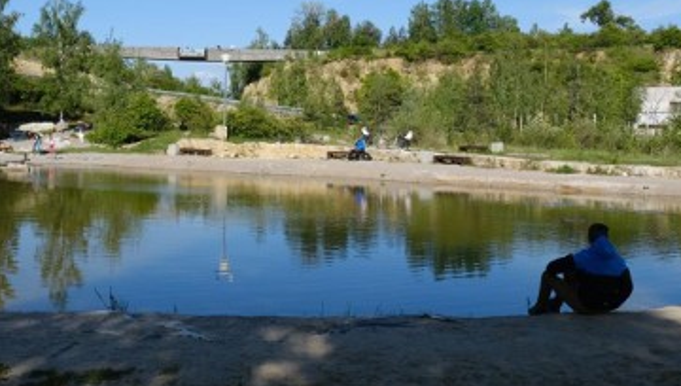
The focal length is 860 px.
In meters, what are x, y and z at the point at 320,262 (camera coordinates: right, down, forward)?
(-0.39, 1.35, 16.86)

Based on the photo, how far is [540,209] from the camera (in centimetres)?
2688

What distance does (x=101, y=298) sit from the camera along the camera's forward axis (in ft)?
43.3

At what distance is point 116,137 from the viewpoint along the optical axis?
5364 centimetres

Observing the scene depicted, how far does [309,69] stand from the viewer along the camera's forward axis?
239ft

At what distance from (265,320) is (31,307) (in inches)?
171

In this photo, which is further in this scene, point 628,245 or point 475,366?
point 628,245

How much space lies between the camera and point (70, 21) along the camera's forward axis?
65366 millimetres

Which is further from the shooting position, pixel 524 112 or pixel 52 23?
pixel 52 23

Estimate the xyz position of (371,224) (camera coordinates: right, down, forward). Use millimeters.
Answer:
(830, 821, 22647)

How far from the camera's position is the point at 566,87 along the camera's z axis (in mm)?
59691

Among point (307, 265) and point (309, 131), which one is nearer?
point (307, 265)

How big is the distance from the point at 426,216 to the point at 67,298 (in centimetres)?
1318

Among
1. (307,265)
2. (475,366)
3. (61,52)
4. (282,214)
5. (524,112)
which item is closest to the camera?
(475,366)

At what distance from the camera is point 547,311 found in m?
10.5

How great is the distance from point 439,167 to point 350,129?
66.5 ft

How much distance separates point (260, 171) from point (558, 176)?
46.5ft

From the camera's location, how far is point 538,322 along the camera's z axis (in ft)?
31.4

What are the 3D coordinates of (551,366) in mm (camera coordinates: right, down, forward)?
(1872, 1533, 7606)

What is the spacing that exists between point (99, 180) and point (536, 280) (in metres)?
25.8

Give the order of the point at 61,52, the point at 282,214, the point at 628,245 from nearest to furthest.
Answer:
the point at 628,245, the point at 282,214, the point at 61,52

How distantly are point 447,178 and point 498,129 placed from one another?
16627mm

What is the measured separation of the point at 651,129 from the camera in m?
51.4
